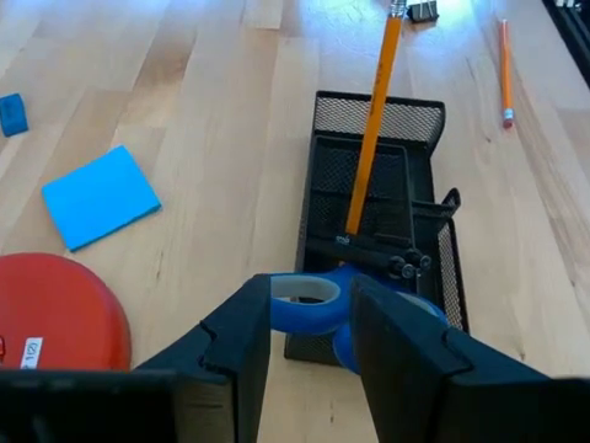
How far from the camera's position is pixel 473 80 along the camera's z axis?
43.6 centimetres

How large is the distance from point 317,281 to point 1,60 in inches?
18.02

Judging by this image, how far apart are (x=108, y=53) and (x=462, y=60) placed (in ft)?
1.29

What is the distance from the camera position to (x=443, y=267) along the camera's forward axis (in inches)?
11.51

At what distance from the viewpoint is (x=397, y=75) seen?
0.43 metres

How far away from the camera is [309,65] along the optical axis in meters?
0.43

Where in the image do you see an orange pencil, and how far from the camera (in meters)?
(370, 123), 0.215 meters

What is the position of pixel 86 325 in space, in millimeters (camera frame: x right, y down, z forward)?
(-129, 65, 236)

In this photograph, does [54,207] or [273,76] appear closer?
[54,207]

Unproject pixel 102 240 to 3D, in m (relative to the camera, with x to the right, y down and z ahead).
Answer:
(-0.150, 0.015, 0.298)

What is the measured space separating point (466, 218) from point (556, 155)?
125 millimetres

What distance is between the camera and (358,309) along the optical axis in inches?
3.79

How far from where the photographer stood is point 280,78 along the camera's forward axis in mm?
421

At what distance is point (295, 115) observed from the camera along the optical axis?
390mm

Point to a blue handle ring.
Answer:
[302,311]

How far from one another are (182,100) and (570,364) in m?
0.38

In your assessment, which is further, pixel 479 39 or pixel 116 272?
pixel 479 39

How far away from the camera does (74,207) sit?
306 mm

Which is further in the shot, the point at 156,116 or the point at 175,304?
the point at 156,116
